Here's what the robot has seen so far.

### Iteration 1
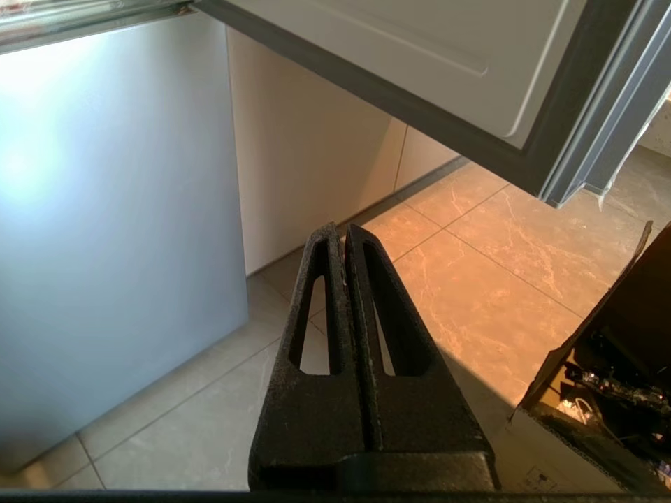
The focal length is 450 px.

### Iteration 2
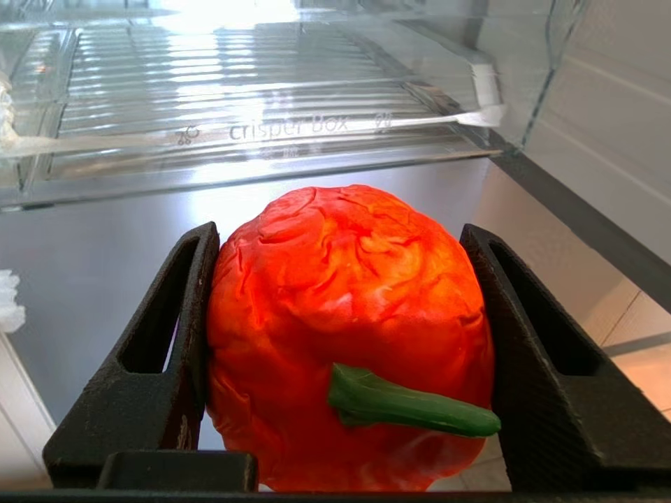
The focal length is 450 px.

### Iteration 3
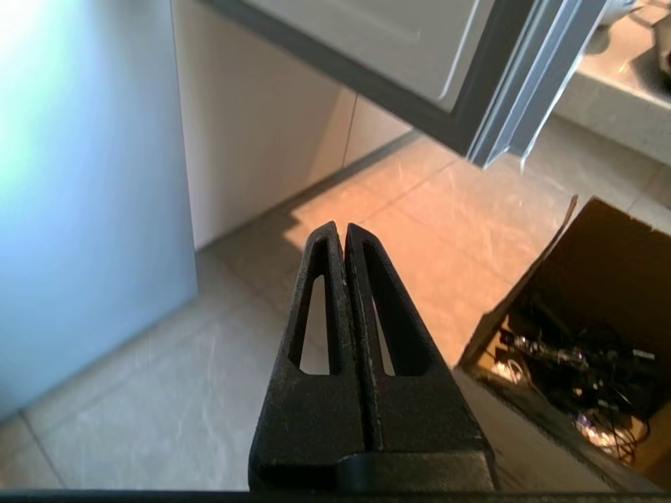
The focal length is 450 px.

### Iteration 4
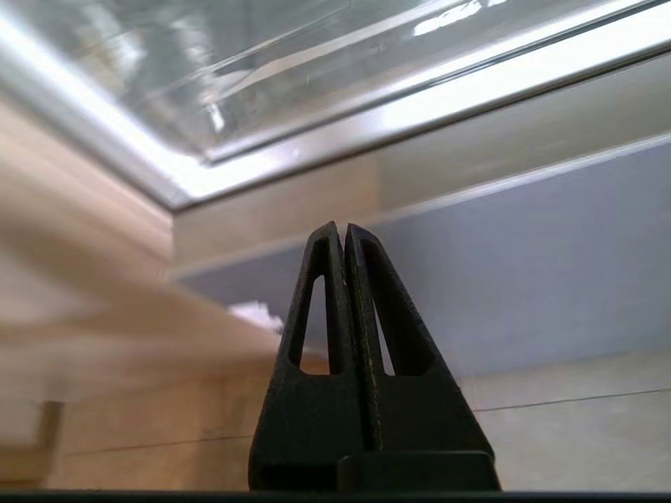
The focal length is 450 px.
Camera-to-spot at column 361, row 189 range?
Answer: 33.2cm
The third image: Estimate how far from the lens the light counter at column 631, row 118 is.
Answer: 41.1cm
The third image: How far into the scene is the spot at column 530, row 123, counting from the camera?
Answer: 32.4cm
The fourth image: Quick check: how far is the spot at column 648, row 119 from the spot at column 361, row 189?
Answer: 18.1cm
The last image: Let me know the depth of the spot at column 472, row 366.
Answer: 92.9cm
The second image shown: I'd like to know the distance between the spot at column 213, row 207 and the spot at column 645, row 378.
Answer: 131.8cm
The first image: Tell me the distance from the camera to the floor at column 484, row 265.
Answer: 143.3cm
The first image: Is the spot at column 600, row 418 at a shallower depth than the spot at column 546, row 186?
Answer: Nope
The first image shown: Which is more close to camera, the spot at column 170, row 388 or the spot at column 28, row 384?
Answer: The spot at column 28, row 384
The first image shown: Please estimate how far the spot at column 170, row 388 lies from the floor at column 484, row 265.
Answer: 98.2cm
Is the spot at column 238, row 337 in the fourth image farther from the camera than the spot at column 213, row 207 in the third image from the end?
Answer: Yep
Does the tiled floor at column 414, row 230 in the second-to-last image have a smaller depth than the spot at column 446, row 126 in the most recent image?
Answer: Nope
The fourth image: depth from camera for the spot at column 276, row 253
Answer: 34.9cm
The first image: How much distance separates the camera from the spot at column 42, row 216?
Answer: 62.5cm
